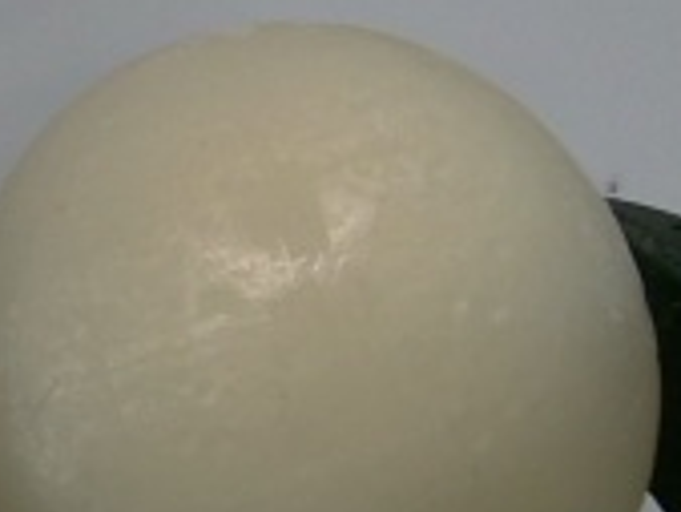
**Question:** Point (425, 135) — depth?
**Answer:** 7.7 cm

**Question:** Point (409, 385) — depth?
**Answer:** 7.0 cm

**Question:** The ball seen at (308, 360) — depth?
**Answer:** 6.9 cm

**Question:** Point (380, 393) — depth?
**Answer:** 6.9 cm

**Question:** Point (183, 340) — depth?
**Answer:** 6.9 cm

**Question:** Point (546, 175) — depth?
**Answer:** 8.1 cm

